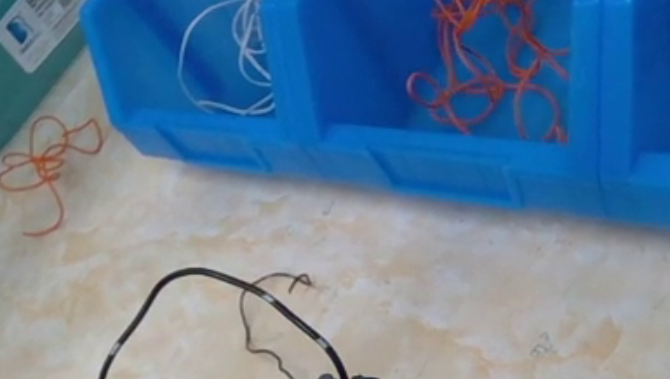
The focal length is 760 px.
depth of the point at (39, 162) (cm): 60
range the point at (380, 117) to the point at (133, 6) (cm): 17
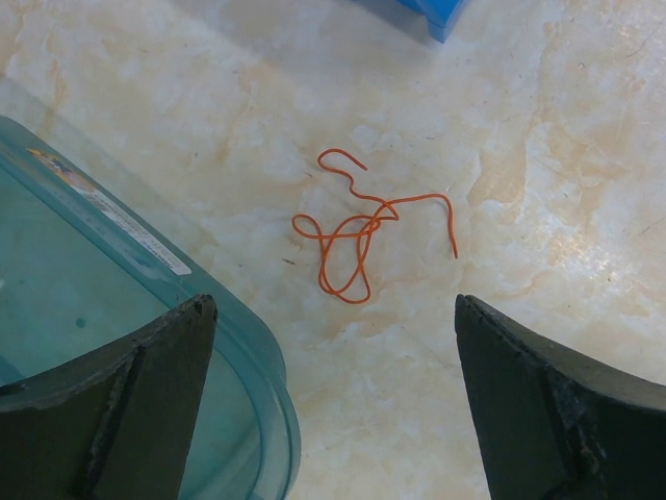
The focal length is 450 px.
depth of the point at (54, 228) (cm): 33
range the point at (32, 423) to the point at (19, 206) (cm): 34
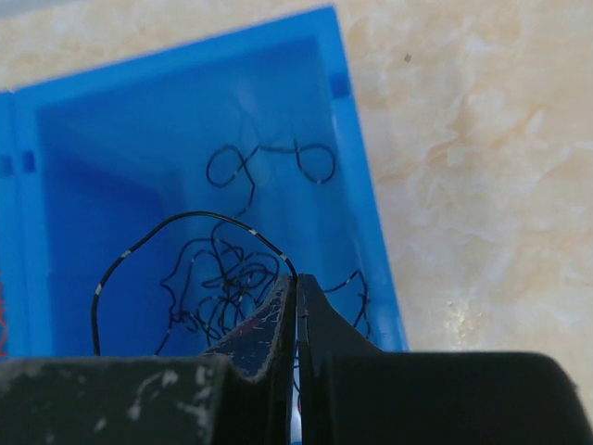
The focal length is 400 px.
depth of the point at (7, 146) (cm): 18
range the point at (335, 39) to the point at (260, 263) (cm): 15
